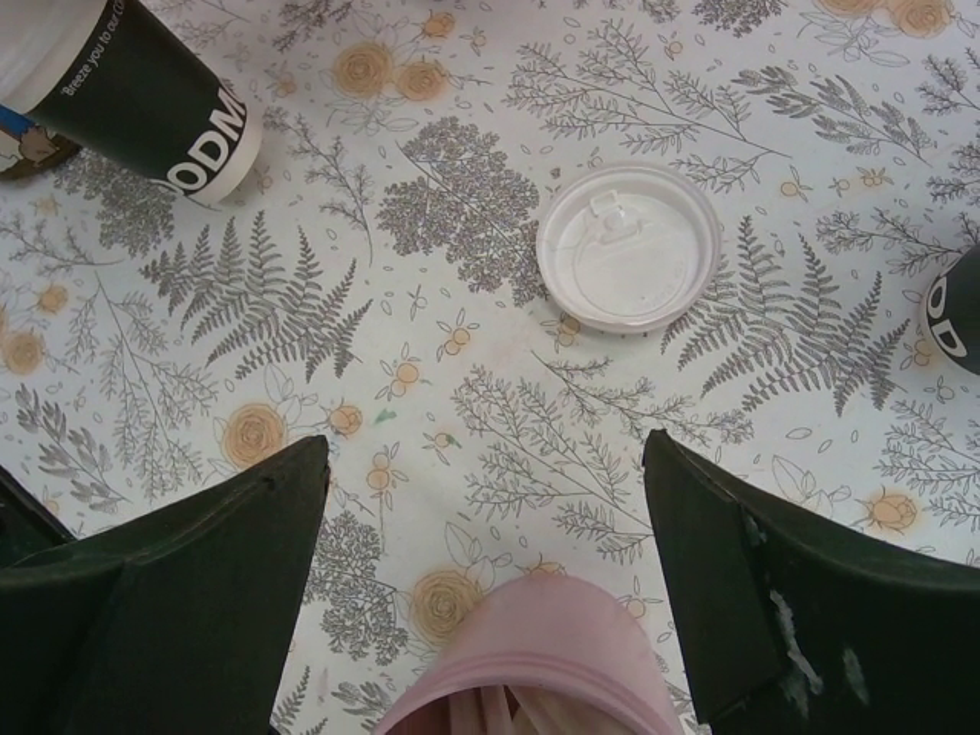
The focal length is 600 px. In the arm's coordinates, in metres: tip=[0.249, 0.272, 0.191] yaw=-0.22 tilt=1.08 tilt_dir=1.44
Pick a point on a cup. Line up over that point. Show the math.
Cup: at (94, 69)
Where the gripper would land: (545, 476)
Gap right in the picture ~ -0.189 m
Gap up in the picture ~ 0.177 m
Picture right, in the arm's axes = (cos(yaw), sin(yaw)) = (cos(-0.22), sin(-0.22)) = (0.976, -0.218)
Picture up, in the arm's axes = (-sin(yaw), cos(yaw)) = (0.218, 0.976)
Move = gap right * picture right + gap up * picture up = -0.189 * (0.976, -0.218) + 0.177 * (0.218, 0.976) = (-0.146, 0.214) m
New position = tip + move = (0.249, 0.272) + (-0.146, 0.214) = (0.103, 0.486) m
Distance to move = sqrt((-0.146)**2 + 0.214**2) = 0.259 m
Lined up to begin with (within 0.02 m)? 0.259 >= 0.02, so no
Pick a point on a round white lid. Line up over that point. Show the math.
Round white lid: at (631, 236)
Where the gripper would land: (545, 476)
Gap right in the picture ~ 0.049 m
Gap up in the picture ~ 0.125 m
Picture right, in the arm's axes = (cos(yaw), sin(yaw)) = (cos(-0.22), sin(-0.22)) = (0.976, -0.218)
Picture up, in the arm's axes = (-sin(yaw), cos(yaw)) = (0.218, 0.976)
Move = gap right * picture right + gap up * picture up = 0.049 * (0.976, -0.218) + 0.125 * (0.218, 0.976) = (0.075, 0.111) m
New position = tip + move = (0.249, 0.272) + (0.075, 0.111) = (0.324, 0.383) m
Distance to move = sqrt(0.075**2 + 0.111**2) = 0.134 m
Lined up to begin with (within 0.02 m)? 0.134 >= 0.02, so no
